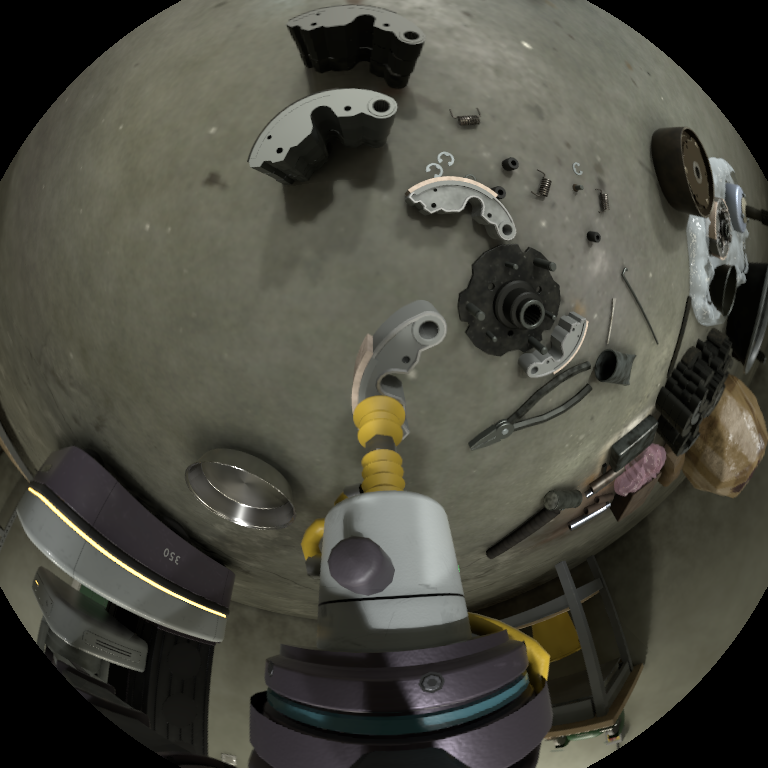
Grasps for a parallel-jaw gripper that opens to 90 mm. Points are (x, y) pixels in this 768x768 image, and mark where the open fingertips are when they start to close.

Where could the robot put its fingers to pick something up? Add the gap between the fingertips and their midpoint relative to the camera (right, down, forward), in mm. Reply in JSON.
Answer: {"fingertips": [[608, 385], [628, 343]], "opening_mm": 58, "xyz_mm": [283, -23, 225]}

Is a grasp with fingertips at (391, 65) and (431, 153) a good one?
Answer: No

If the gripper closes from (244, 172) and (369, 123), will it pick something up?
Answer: No

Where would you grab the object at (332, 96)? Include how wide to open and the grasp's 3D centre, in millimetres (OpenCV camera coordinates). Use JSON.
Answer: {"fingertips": [[313, 88], [336, 186]], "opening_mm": 76, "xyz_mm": [-35, -146, 100]}

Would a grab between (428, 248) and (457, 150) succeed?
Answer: Yes

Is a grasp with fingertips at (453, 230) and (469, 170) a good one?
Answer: Yes

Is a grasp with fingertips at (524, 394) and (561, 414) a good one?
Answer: Yes

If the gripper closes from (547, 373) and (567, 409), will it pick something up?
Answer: Yes

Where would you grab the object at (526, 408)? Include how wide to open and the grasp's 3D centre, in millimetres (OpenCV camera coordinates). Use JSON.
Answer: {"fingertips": [[532, 378], [543, 426]], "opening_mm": 82, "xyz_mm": [171, 23, 254]}

